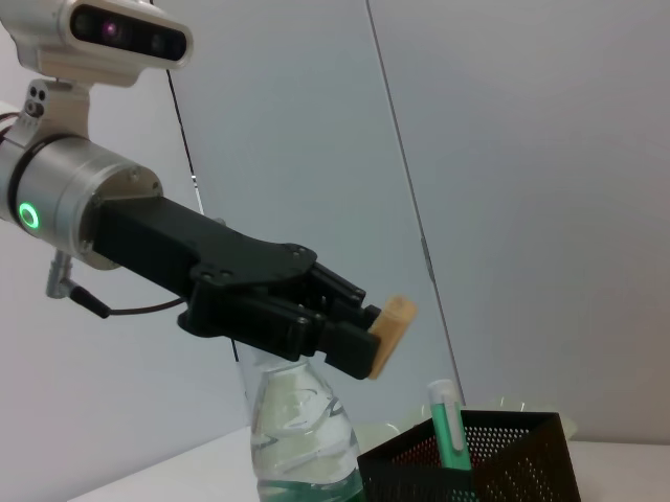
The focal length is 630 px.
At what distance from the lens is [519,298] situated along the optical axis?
602 millimetres

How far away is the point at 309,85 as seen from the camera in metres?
0.754

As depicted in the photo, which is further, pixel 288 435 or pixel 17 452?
pixel 17 452

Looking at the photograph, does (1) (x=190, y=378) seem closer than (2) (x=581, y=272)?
No

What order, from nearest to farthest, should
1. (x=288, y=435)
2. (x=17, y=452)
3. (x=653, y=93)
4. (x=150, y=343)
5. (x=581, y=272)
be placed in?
(x=288, y=435) → (x=653, y=93) → (x=581, y=272) → (x=17, y=452) → (x=150, y=343)

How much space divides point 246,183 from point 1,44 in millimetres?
364

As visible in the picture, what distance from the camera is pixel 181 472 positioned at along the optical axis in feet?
2.586

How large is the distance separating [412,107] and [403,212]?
11.1 centimetres

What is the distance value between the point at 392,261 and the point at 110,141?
1.511 feet

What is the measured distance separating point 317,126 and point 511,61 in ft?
0.857

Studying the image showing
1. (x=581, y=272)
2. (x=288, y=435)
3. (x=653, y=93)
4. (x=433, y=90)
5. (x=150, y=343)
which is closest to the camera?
(x=288, y=435)

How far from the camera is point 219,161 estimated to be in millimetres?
912

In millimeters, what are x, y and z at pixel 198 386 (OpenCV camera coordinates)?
(-207, 194, 919)

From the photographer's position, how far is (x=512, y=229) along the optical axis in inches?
23.40

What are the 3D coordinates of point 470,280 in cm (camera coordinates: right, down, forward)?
(12.9, 2.9, 63.7)

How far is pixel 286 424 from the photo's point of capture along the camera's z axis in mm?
338

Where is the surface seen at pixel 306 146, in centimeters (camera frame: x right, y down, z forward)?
(-4.4, -12.9, 77.6)

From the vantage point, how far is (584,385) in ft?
1.870

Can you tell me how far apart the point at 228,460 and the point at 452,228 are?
1.344 feet

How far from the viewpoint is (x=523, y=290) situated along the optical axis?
1.957ft

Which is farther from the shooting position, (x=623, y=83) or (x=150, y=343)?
(x=150, y=343)

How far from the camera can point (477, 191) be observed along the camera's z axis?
2.012 ft

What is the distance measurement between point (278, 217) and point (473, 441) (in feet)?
1.773
